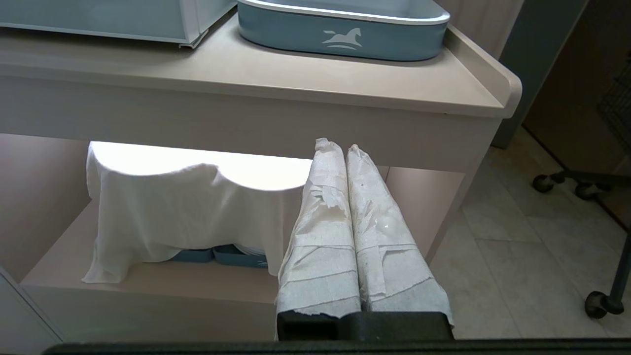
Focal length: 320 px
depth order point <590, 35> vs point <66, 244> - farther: point <590, 35>
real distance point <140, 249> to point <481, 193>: 60.7 inches
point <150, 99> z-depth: 15.3 inches
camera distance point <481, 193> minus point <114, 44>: 46.7 inches
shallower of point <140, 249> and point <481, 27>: point <140, 249>
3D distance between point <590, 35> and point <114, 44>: 88.5 inches
